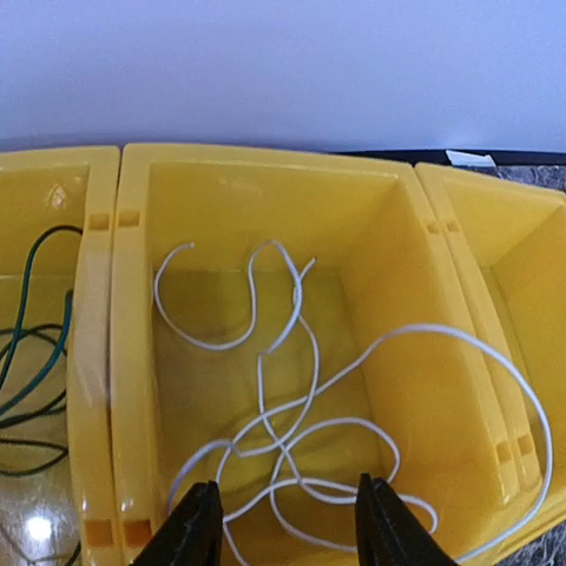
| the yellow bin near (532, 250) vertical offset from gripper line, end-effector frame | up 0.018 m |
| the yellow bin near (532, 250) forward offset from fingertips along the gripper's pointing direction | 0.148 m |
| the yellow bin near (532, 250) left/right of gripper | right |
